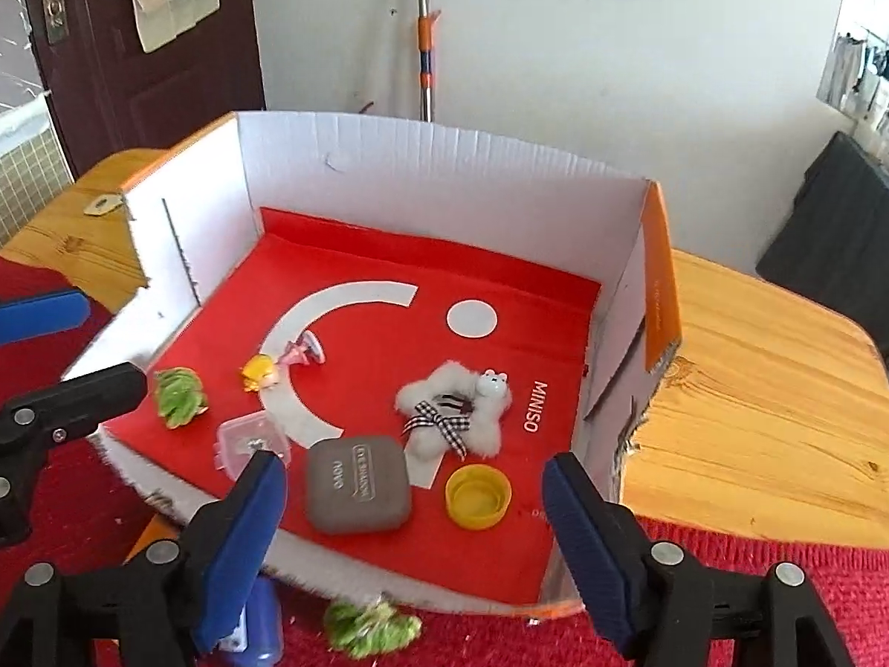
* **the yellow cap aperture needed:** 3.0 cm.
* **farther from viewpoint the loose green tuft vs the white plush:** The white plush.
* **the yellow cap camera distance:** 20.3 cm.
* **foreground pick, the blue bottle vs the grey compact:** The blue bottle.
